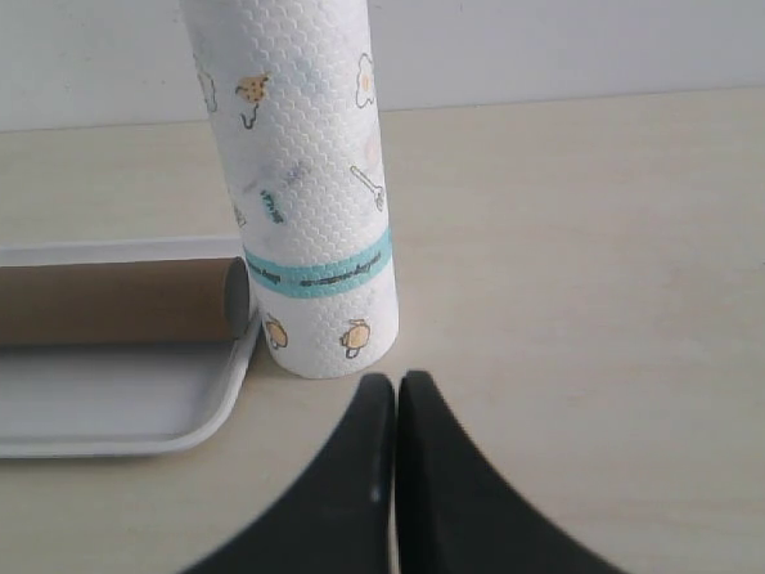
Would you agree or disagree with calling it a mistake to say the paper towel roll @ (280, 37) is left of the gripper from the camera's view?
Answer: Disagree.
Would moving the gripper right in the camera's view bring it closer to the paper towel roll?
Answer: No.
